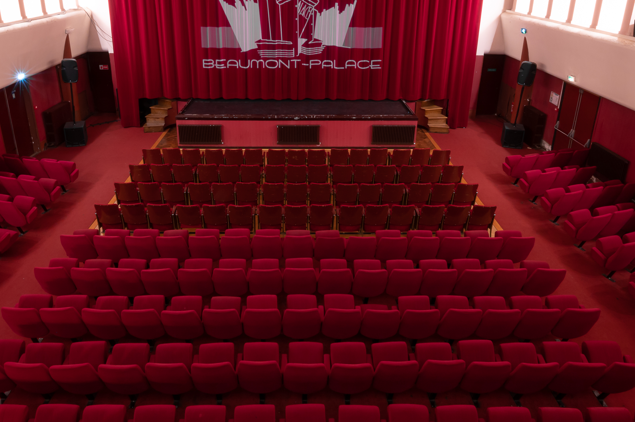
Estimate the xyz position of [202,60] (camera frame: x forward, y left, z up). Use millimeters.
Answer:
(13284, 3436, 4537)

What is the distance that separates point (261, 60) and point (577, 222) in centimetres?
905

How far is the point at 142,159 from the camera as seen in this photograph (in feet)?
36.9

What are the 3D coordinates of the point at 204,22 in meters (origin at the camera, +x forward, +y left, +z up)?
(12.77, 3.31, 5.52)

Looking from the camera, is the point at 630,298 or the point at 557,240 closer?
the point at 630,298

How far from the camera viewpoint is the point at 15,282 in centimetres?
762

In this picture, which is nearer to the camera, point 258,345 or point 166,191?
point 258,345

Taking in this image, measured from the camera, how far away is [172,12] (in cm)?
1258

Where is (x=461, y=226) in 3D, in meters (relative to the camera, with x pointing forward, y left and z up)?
(9.05, -2.65, -0.18)

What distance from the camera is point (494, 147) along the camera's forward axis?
13459mm

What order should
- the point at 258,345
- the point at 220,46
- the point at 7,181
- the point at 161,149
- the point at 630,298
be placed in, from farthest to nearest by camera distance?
the point at 220,46 → the point at 161,149 → the point at 7,181 → the point at 630,298 → the point at 258,345

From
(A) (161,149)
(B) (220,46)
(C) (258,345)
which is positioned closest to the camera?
(C) (258,345)

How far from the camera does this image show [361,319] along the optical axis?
6.15 metres

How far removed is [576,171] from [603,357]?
5607 millimetres

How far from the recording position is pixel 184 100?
14.4m

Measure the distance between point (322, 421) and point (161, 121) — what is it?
1146 cm

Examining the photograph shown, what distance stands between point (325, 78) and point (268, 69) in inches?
68.9

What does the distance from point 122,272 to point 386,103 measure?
10029 mm

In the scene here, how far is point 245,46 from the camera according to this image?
1313cm

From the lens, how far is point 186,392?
222 inches

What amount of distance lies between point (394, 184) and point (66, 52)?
33.3 ft

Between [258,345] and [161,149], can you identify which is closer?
[258,345]

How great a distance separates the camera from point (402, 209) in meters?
8.71
